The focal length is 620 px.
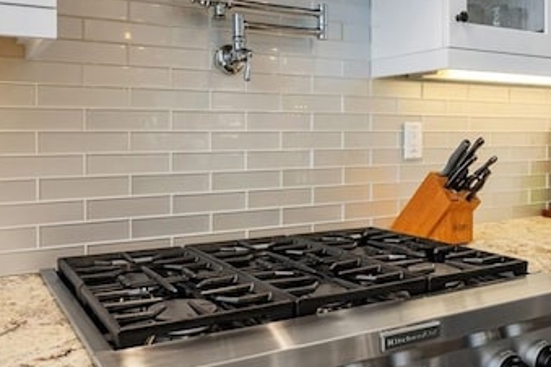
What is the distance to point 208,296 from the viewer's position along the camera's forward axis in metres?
1.08

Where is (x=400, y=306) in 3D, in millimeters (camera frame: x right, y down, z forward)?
(220, 213, 1087)

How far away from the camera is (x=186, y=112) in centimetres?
153

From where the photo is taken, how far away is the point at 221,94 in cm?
157

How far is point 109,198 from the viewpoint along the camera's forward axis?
1.46 m

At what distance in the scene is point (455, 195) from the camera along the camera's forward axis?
1631mm

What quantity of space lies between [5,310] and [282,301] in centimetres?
49

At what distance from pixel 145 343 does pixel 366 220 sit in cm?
102

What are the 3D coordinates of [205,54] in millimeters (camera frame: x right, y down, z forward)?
(-175, -326, 1539)

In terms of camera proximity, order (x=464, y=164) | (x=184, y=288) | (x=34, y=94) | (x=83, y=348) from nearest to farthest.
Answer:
(x=83, y=348)
(x=184, y=288)
(x=34, y=94)
(x=464, y=164)

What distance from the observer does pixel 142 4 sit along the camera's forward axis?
4.76 feet

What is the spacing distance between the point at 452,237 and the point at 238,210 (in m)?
0.57

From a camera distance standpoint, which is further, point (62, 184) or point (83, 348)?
point (62, 184)

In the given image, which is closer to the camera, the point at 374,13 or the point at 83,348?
the point at 83,348

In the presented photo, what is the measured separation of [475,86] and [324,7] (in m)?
0.63

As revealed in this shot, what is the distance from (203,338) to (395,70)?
101cm

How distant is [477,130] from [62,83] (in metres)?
1.29

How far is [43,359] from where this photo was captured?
2.96 ft

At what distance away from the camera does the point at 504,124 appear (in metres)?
2.05

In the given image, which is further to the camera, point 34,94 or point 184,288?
point 34,94

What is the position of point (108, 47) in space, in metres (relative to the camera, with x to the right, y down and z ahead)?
(-0.38, -0.31, 1.43)

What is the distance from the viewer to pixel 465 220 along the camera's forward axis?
1.65 meters

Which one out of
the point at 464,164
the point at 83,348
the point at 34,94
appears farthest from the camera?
the point at 464,164
